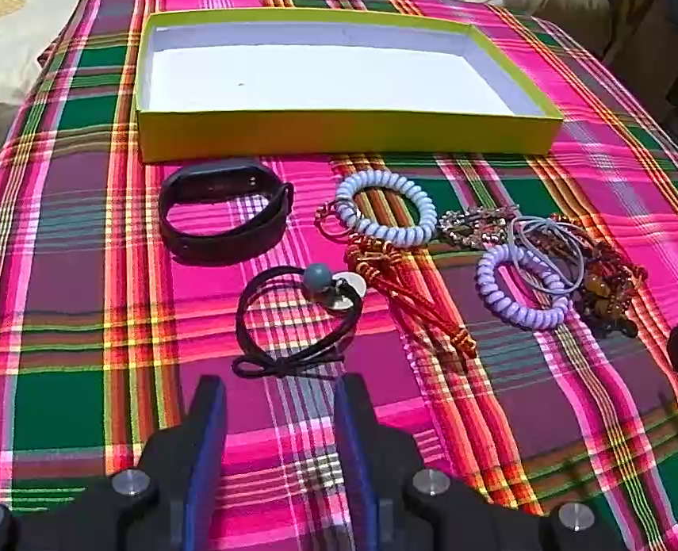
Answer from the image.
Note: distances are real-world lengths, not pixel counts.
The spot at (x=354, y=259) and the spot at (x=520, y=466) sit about 12.0 centimetres from each other.
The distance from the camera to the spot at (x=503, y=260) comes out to 25.0 centimetres.
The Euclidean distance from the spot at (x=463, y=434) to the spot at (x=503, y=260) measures 10.2 centimetres.
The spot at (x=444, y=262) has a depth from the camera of 24.7 centimetres.
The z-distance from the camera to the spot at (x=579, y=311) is 24.6 centimetres.
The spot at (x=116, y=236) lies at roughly 21.6 centimetres from the camera.
